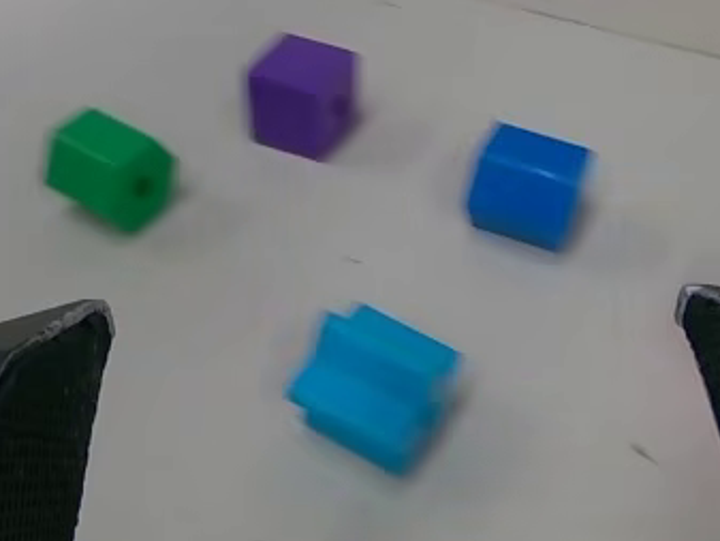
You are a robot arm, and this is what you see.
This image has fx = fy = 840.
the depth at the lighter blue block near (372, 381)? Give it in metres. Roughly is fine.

It's 0.19 m away.

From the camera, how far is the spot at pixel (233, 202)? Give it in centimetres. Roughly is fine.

27 cm or so.

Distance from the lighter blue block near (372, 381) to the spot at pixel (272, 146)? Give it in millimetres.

Somewhere around 121 mm.

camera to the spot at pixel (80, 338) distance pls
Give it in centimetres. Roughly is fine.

The depth is 9 cm.

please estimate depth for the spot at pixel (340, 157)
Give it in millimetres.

I'd estimate 285 mm.

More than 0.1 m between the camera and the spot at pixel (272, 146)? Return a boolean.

true

